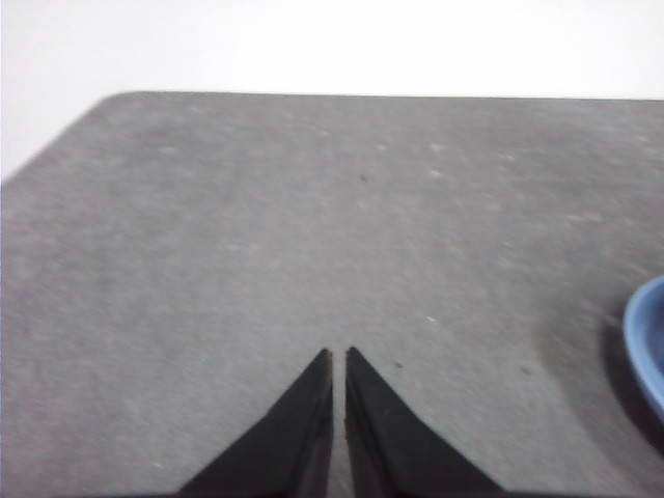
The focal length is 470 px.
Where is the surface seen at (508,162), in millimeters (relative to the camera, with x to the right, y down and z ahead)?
(188, -97, 525)

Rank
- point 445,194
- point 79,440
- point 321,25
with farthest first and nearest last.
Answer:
point 321,25 > point 445,194 > point 79,440

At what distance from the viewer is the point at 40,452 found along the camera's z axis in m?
0.225

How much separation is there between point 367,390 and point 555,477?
0.577 feet

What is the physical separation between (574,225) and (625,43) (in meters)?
0.450

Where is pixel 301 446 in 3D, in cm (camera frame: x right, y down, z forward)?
(-0.6, 3.3, 7.8)

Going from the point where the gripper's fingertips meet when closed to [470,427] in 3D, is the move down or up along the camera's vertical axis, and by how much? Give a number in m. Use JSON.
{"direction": "down", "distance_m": 0.062}

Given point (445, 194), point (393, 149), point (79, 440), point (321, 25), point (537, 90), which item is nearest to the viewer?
point (79, 440)

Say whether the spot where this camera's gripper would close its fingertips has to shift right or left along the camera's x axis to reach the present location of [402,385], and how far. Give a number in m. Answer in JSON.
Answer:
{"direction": "right", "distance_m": 0.034}

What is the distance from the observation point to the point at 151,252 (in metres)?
0.364

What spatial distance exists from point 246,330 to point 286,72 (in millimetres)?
492

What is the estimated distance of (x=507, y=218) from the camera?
42.2cm

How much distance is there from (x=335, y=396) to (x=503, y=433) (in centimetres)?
8.9

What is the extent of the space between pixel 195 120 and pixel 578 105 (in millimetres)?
544

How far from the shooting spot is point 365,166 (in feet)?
1.665

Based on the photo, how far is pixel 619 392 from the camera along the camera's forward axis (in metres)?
0.265

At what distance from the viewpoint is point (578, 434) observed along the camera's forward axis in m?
0.242

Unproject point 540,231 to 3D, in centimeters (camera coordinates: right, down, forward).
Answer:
(17.1, -1.5, 40.5)

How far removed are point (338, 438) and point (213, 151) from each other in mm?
380

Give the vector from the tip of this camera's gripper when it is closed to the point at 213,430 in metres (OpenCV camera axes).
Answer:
(-0.065, 0.062, 0.116)

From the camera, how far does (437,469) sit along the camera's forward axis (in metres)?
0.071

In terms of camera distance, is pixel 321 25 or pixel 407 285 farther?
pixel 321 25

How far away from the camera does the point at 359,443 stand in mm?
94

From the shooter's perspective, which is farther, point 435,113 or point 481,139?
point 435,113

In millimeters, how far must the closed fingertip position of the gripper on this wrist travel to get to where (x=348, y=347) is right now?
168

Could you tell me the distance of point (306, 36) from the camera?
0.658 metres
